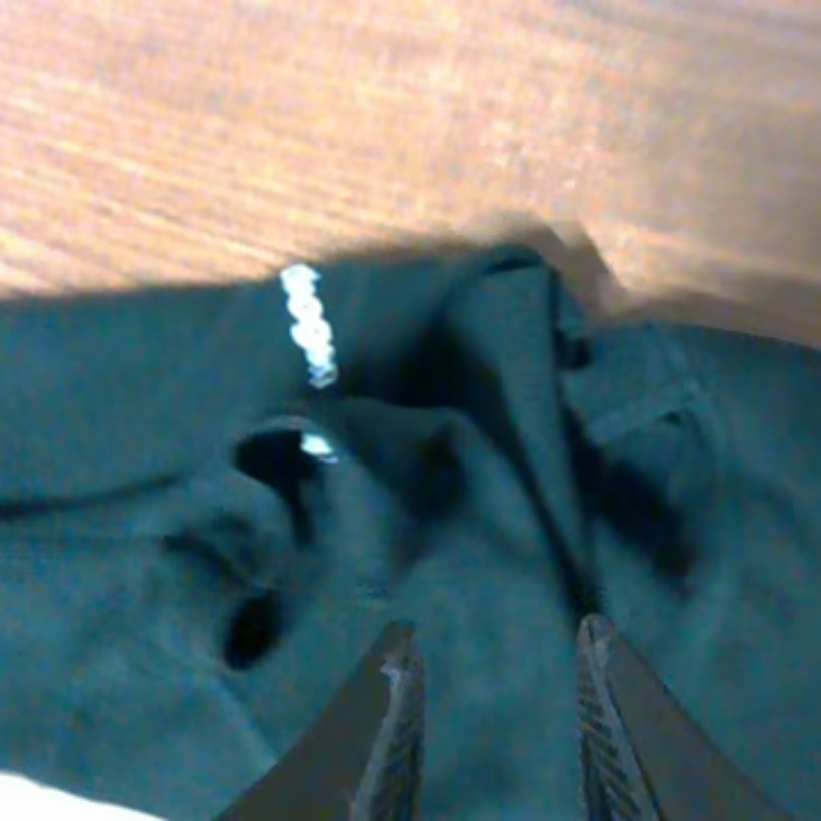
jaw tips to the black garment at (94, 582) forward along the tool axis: 5.6in
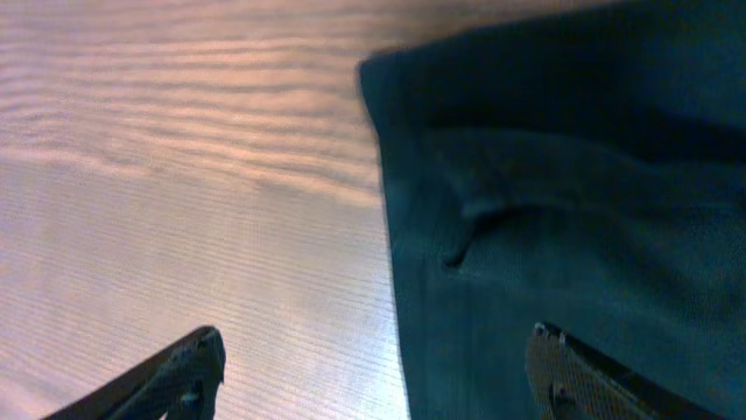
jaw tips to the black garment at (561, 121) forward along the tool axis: 3.4in
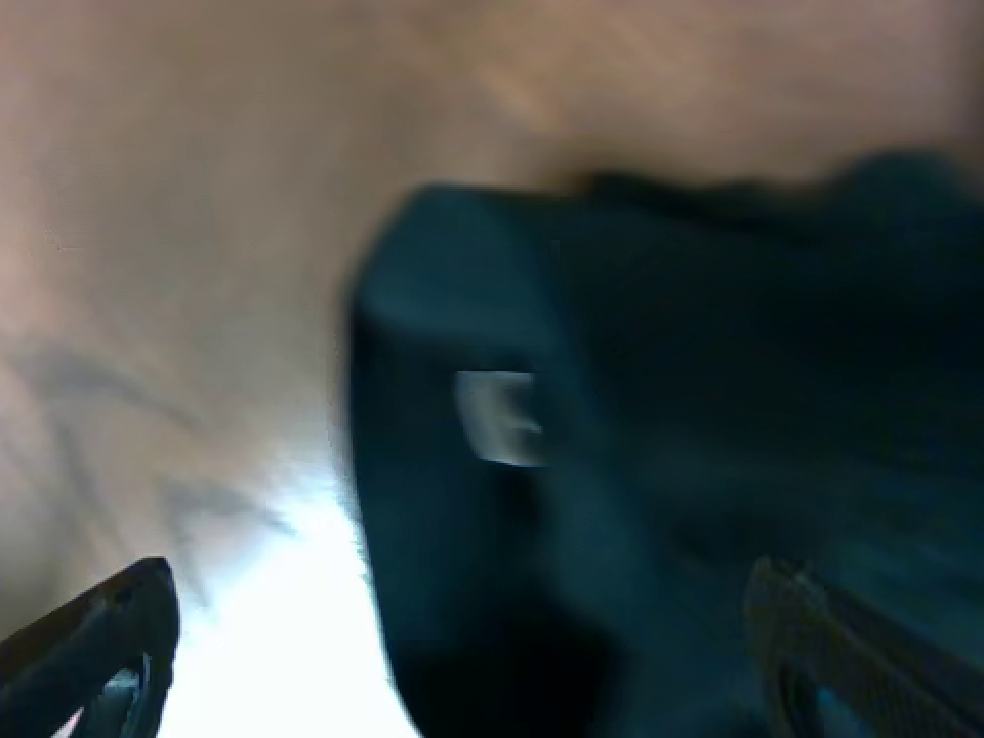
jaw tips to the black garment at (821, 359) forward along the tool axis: 5.1in
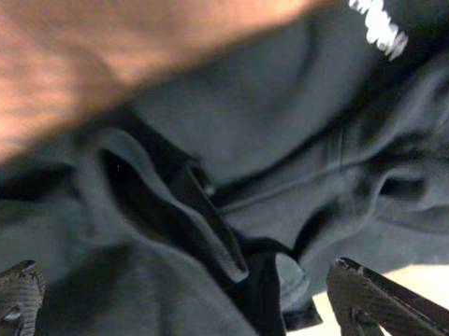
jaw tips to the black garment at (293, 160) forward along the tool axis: 3.7in
